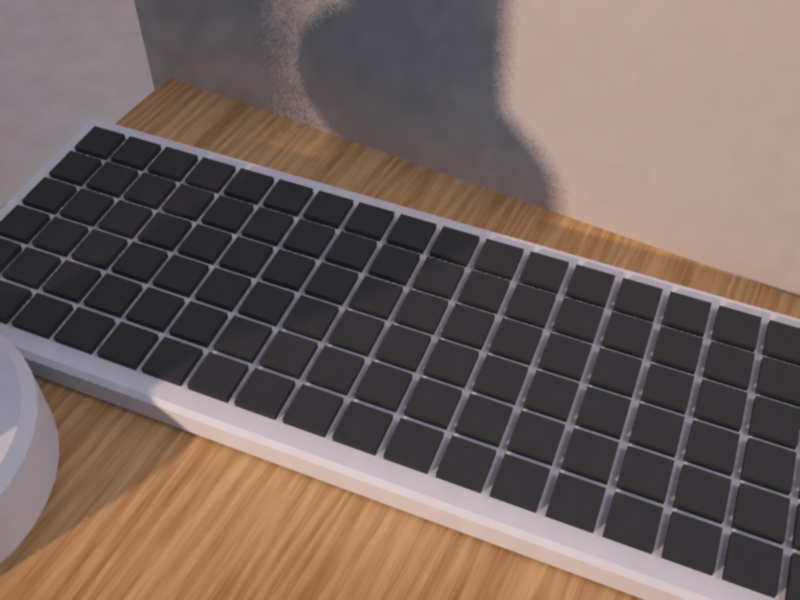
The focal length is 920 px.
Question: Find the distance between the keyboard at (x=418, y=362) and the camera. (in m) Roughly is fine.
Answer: 0.34

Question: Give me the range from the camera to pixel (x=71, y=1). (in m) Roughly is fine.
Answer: 2.21

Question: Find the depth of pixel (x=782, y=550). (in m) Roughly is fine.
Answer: 0.29

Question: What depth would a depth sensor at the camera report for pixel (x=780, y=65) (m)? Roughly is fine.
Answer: 0.32

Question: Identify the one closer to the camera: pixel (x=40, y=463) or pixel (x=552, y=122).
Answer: pixel (x=40, y=463)

